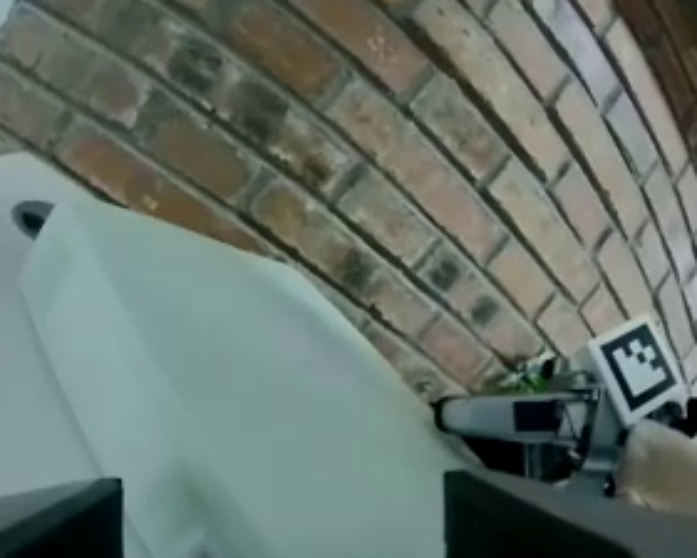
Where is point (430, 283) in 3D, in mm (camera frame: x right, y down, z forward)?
(90, 5, 412)

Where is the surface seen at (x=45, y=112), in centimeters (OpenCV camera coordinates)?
(-26.4, -15.4, 25.2)

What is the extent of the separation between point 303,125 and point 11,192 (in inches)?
9.68

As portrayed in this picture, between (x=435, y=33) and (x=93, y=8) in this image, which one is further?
(x=435, y=33)

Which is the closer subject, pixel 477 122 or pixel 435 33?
pixel 435 33

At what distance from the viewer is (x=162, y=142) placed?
0.293 metres

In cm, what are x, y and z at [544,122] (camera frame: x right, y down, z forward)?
(21.3, -16.5, 37.5)

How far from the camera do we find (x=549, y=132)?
0.381 m

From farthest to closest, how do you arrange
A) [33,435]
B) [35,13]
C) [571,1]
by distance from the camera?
[571,1] > [35,13] > [33,435]

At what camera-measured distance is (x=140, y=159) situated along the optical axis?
0.293m

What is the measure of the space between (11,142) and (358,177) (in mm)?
333

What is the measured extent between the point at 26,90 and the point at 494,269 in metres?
0.512

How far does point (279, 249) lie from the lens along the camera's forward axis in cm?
35.7

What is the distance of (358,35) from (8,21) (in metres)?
0.319

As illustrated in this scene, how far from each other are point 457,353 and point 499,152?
237 millimetres

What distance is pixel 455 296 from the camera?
426mm

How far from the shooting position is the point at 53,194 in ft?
0.792

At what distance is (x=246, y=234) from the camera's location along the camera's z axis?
1.127 ft

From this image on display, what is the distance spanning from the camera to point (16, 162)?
0.231m

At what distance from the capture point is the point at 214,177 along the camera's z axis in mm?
316

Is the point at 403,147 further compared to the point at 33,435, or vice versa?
the point at 403,147

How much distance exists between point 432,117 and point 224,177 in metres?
0.204

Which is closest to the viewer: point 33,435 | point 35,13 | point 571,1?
point 33,435
